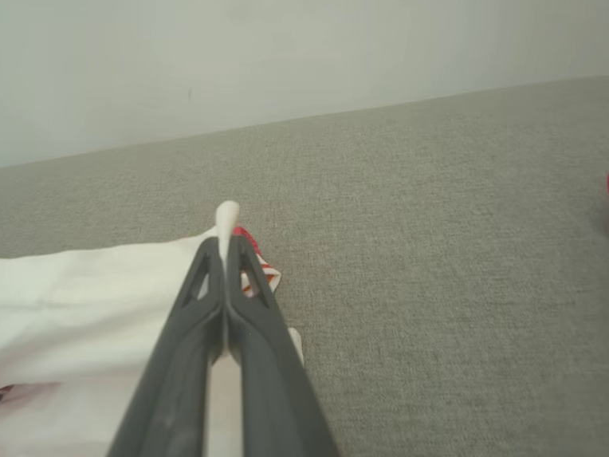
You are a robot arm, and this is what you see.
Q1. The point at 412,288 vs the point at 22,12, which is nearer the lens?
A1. point at 412,288

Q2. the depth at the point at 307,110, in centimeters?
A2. 53.5

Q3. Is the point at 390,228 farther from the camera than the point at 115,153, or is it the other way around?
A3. point at 115,153

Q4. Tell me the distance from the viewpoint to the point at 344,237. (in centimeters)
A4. 22.6

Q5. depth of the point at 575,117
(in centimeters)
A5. 31.8

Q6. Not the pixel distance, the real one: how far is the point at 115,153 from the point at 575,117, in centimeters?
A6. 39.5

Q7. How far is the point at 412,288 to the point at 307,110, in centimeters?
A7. 39.3

